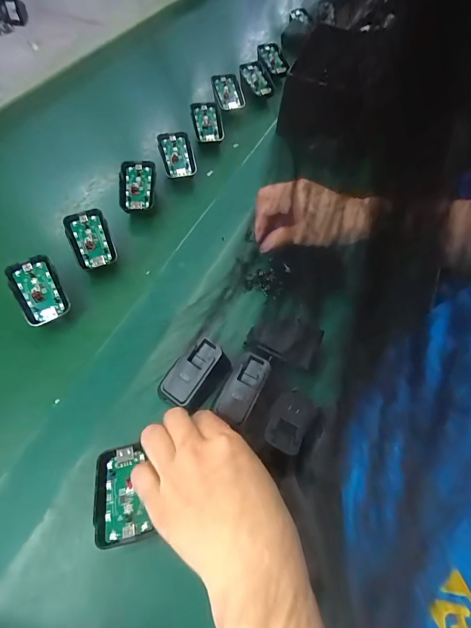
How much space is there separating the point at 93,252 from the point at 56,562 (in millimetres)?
285

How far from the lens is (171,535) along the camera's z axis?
7.67 inches

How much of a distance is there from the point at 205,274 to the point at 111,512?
9.73 inches

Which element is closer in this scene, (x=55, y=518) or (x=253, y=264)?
(x=55, y=518)

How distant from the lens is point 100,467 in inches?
10.44

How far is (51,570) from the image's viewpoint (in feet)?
0.840

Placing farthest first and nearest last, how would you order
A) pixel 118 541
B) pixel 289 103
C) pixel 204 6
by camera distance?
pixel 204 6, pixel 289 103, pixel 118 541

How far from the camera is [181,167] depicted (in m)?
0.463

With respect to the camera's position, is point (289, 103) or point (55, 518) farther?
point (289, 103)

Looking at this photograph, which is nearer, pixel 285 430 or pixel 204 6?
pixel 285 430

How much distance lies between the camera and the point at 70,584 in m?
0.254

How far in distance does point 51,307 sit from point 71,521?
19.4cm

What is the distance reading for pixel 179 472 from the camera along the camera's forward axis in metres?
0.204

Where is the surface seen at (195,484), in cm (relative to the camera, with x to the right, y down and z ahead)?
(-2.3, 9.9, 19.8)

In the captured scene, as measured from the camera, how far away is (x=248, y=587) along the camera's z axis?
0.566 ft

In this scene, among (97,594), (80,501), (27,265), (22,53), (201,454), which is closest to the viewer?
(201,454)

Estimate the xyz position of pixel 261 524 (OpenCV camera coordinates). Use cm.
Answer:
(1.4, 11.4, 18.5)

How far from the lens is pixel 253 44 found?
51.71 inches

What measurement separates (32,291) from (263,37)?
1.481m

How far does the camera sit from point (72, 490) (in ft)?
0.965

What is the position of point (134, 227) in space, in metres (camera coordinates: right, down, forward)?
(-0.128, -0.109, 0.434)

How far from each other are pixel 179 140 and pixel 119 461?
0.411 metres

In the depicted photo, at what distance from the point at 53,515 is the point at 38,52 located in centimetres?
78.5
